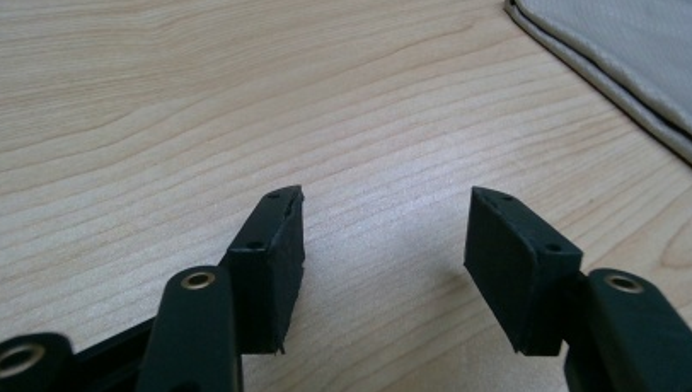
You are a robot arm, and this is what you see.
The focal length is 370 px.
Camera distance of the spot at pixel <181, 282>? 6.6 cm.
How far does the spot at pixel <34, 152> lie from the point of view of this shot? 12.4 cm.
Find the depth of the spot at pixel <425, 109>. 14.8 cm.
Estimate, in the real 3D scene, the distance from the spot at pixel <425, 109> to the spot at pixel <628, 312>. 10.5 cm.
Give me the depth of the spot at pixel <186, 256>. 10.9 cm.
